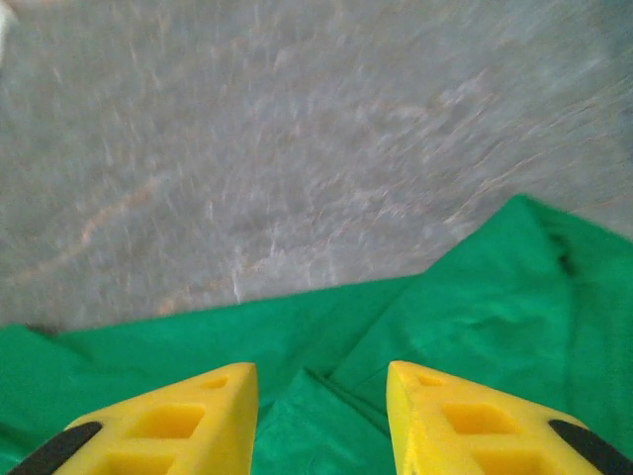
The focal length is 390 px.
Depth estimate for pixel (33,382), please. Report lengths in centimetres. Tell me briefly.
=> Roughly 29.8cm.
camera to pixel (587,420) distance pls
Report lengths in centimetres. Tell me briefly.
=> It's 17.6cm away.
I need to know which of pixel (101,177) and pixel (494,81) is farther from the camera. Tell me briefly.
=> That would be pixel (101,177).
